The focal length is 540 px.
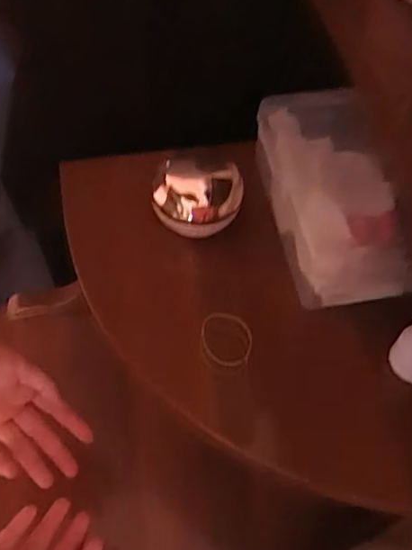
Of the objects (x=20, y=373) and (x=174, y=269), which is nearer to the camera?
(x=20, y=373)

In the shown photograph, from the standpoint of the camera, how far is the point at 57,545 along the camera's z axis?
0.43 metres

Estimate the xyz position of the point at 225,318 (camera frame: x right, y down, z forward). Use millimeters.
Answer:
(15, 33, 422)

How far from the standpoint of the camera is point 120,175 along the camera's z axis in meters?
0.48

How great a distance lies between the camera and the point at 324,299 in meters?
0.41

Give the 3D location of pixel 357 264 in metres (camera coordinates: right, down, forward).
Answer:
(0.111, -0.008, 0.399)

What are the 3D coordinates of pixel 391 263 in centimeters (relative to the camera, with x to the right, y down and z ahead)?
(13.7, -0.9, 40.1)

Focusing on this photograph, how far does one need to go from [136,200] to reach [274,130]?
0.449 feet

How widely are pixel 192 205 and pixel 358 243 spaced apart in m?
0.14

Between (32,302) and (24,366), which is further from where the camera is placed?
(32,302)

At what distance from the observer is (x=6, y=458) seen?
47.4cm

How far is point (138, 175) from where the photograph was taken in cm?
48.0

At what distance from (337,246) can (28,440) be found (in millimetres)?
315

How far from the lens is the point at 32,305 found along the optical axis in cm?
66.5

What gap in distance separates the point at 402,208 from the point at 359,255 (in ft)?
0.17

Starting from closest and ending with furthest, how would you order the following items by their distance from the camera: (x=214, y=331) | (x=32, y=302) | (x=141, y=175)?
(x=214, y=331) < (x=141, y=175) < (x=32, y=302)

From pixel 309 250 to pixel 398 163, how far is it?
0.295 feet

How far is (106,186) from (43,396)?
18.9 cm

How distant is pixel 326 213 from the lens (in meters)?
0.40

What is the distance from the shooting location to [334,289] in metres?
0.40

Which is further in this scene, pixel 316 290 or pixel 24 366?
pixel 24 366

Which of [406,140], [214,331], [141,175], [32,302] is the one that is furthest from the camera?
[32,302]

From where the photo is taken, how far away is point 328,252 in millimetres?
396
